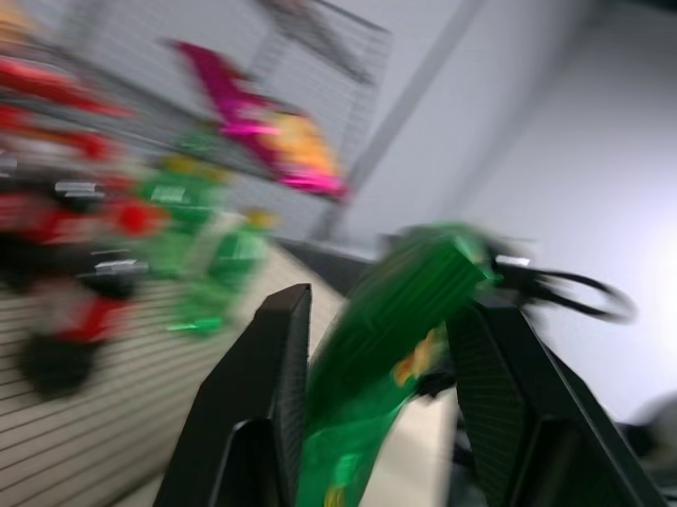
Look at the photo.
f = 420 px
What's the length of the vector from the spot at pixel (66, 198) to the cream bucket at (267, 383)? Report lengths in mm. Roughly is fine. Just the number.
No cream bucket in this image.
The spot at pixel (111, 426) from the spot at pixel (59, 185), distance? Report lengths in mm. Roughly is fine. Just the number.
190
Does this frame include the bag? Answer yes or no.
Yes.
